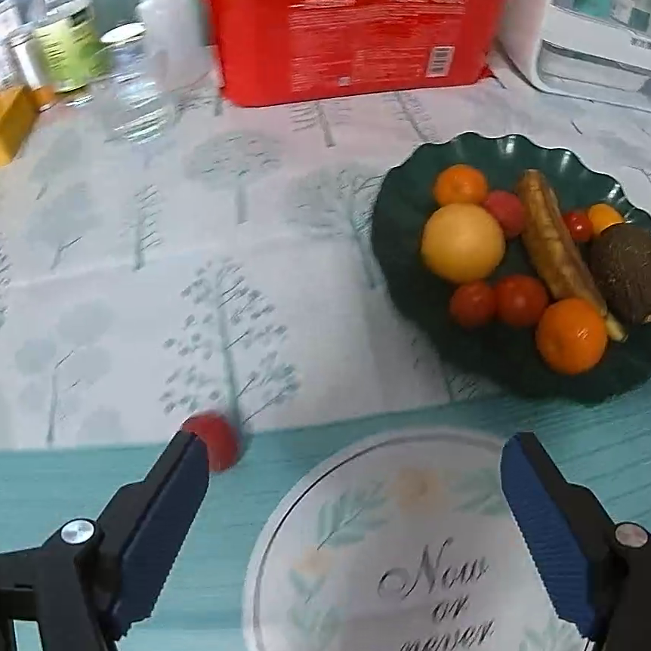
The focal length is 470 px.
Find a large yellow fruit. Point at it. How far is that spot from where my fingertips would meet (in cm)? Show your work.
Where the fingertips would meet: pixel (348, 439), depth ≈ 13.1 cm
Large yellow fruit: pixel (463, 245), depth ≈ 27.7 cm
Ahead = object depth − fingertip depth = 27.7 − 13.1 = 14.6 cm
Right of the fingertips ≈ 7.0 cm
Down from the fingertips ≈ -8.0 cm
Straight-line distance = √(ahead² + right² + down²) = √(14.6² + 7.0² + (-8.0)²) = 18.1 cm
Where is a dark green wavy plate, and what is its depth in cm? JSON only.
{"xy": [501, 353], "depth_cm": 27.3}
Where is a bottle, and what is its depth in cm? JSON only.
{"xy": [60, 13], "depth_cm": 34.8}
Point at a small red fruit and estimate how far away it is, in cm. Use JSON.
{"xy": [501, 203], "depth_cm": 29.5}
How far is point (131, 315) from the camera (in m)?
0.295
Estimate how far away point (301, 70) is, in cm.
38.8
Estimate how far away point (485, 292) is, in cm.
27.7
